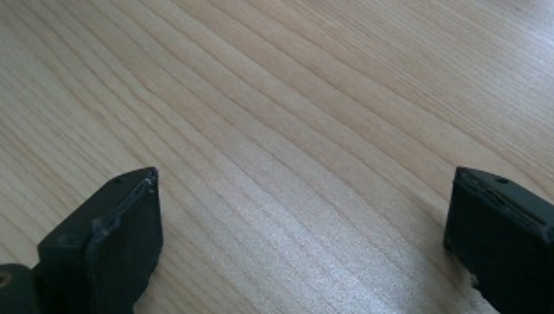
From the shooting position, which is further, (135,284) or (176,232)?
(176,232)

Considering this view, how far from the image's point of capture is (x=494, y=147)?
0.118 meters

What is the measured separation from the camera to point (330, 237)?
4.06 inches

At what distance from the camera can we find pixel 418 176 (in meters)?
0.113

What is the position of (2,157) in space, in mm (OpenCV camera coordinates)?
(-88, 0, 115)

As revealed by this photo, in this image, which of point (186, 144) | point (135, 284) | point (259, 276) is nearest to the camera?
point (135, 284)

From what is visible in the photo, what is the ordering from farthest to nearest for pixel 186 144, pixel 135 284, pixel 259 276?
1. pixel 186 144
2. pixel 259 276
3. pixel 135 284

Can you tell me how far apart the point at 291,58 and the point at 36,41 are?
99 millimetres

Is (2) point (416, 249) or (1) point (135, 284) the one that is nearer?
(1) point (135, 284)

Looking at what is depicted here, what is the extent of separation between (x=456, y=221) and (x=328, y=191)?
36 mm

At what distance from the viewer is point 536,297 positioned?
61 mm

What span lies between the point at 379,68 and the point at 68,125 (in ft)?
0.360

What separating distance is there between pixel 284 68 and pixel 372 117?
0.119ft

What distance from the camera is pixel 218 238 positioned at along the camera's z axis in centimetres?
10.3

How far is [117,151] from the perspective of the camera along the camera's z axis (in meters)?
0.117

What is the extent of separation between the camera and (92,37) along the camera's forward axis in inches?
5.60

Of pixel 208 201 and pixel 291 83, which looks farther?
pixel 291 83

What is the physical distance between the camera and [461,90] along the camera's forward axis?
13.0 centimetres

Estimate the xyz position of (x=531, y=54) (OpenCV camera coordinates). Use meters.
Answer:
(0.095, -0.038, 0.138)

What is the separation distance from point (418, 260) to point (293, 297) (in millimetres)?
36

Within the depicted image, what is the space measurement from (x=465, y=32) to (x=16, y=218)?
0.551ft

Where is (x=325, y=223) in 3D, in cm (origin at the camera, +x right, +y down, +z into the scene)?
(1.4, 1.9, 10.5)

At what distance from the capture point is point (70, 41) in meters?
0.141
